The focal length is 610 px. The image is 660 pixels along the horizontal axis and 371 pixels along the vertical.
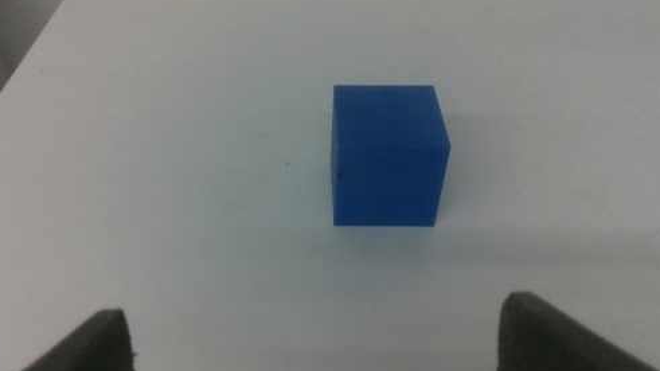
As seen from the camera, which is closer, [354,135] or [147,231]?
[354,135]

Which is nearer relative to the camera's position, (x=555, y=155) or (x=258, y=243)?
(x=258, y=243)

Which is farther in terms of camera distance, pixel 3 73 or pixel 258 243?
pixel 3 73

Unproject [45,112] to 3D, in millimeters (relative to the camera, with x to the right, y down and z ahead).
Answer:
(-169, -44, 357)

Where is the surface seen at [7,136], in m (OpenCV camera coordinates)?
(-0.182, -0.028, 0.340)

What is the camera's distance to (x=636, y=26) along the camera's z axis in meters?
0.442

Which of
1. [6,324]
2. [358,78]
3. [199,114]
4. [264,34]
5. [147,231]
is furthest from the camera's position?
[264,34]

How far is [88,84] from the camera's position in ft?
1.250

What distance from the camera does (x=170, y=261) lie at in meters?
0.272

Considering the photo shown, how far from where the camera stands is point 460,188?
31.2cm

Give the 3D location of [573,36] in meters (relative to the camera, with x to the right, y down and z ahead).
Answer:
(0.168, -0.103, 0.430)

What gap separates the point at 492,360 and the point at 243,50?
0.269 meters

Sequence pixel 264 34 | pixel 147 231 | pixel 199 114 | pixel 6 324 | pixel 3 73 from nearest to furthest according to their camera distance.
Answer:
1. pixel 6 324
2. pixel 147 231
3. pixel 199 114
4. pixel 264 34
5. pixel 3 73

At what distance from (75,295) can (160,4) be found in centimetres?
28.2

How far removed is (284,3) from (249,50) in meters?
0.076

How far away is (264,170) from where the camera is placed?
0.322m

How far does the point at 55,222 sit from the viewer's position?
28.9 cm

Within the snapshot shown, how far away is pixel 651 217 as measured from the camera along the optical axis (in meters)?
0.296

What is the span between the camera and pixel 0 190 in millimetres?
306

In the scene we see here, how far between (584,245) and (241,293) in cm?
15.6

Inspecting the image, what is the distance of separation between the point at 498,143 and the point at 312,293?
14.5 centimetres

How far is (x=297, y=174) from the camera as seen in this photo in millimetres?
320
